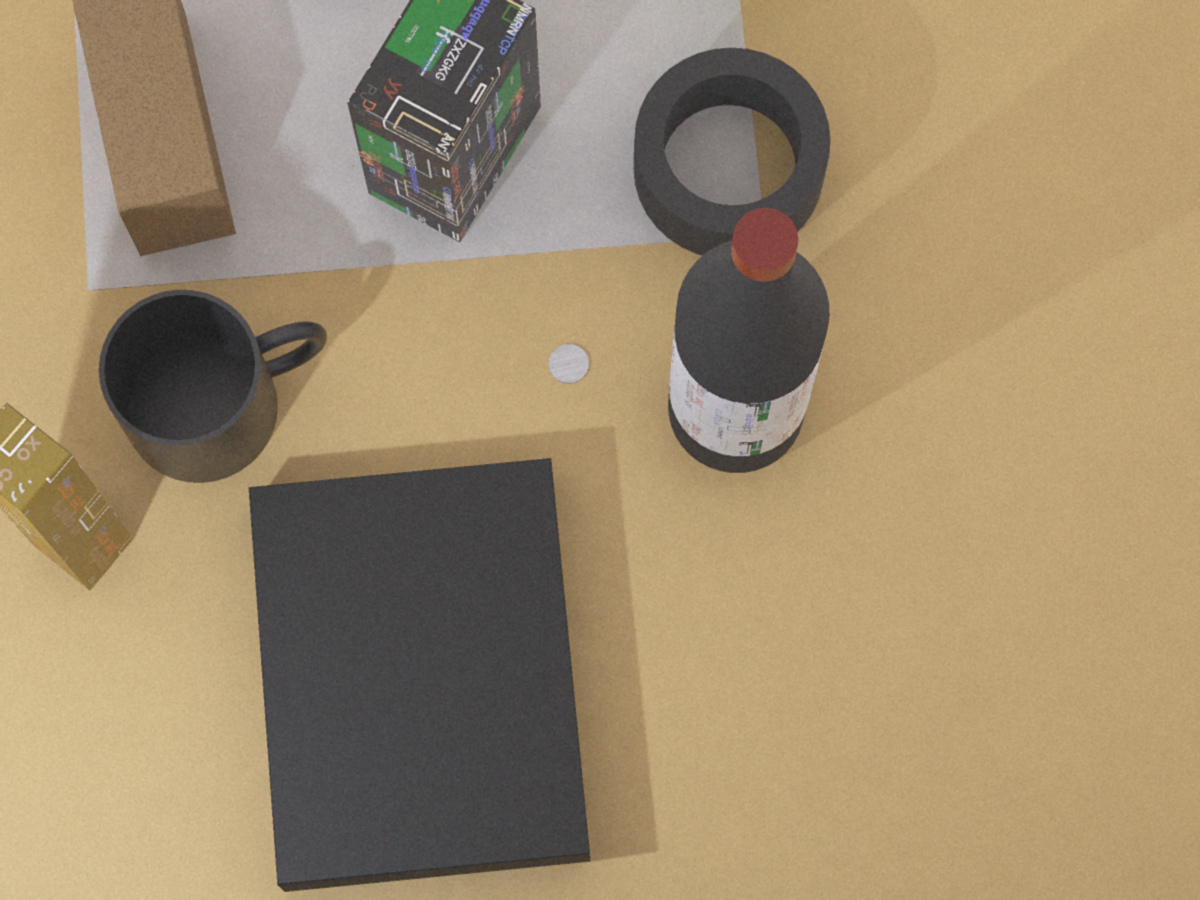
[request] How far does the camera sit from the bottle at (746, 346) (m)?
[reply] 1.43
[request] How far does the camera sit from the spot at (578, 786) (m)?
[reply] 1.56
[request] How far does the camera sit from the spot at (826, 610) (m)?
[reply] 1.62
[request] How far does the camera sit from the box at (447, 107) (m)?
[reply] 1.53
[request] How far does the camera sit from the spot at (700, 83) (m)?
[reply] 1.64
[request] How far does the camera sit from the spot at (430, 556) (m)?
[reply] 1.59
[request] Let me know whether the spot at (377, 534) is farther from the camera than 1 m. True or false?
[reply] True
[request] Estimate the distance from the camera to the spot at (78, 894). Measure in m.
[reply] 1.58
